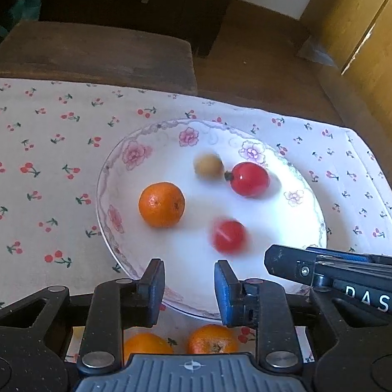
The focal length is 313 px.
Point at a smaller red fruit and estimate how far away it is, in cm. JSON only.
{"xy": [229, 235], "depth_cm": 23.6}
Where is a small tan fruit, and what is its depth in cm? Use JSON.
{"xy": [208, 165], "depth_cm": 27.5}
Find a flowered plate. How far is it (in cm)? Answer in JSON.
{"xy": [130, 164], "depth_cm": 25.1}
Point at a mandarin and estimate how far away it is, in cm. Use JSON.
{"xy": [160, 204], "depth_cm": 22.1}
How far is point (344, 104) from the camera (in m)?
0.955
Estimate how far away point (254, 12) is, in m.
1.151
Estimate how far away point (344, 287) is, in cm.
10.7
